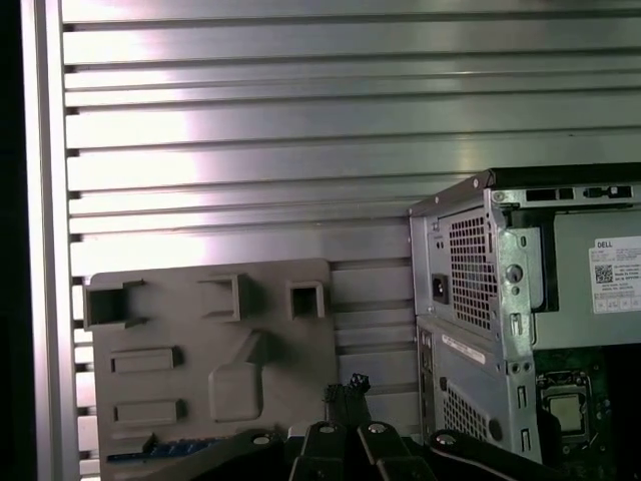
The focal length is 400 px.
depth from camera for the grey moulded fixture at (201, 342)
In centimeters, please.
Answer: about 36 cm
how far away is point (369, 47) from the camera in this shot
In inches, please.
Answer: about 15 in
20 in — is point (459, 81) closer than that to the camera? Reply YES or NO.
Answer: YES
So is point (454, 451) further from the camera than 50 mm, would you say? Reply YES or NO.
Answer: YES
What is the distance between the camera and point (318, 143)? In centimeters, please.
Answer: about 38 cm
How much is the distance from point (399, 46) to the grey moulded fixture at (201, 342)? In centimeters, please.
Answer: about 34 cm
